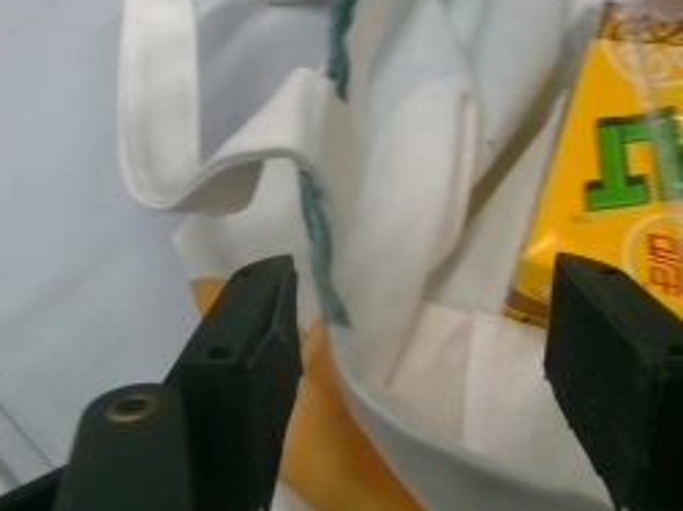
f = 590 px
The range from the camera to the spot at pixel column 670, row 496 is 72 mm.
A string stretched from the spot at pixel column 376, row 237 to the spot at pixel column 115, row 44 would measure 151 mm.
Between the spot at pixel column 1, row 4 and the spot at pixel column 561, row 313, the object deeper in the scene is the spot at pixel column 1, row 4.
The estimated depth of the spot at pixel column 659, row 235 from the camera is 154 mm.
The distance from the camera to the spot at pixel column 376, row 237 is 161 mm.
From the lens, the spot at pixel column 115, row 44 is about 242 mm away.
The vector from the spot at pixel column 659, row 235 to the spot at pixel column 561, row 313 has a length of 77 mm.
